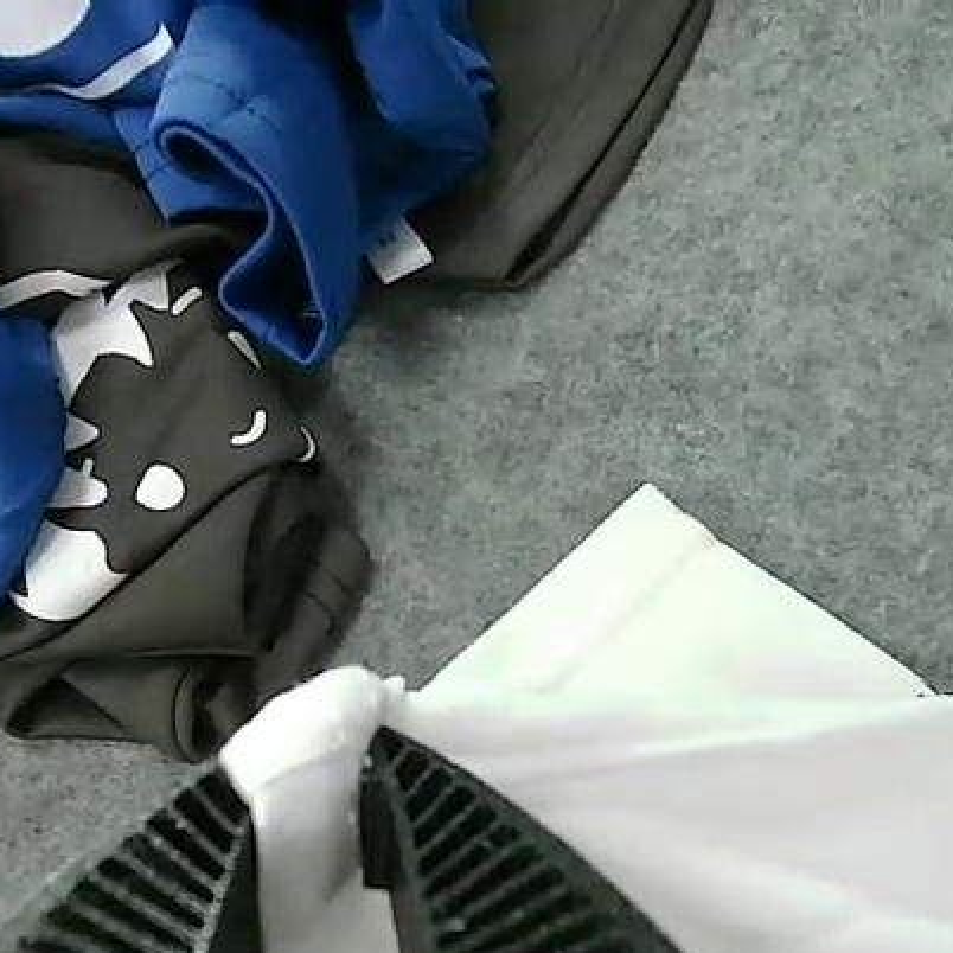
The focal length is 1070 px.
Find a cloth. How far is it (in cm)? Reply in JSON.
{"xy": [195, 567], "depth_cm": 23.1}
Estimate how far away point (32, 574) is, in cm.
23.7
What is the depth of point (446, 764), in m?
0.122
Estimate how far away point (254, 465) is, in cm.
23.1
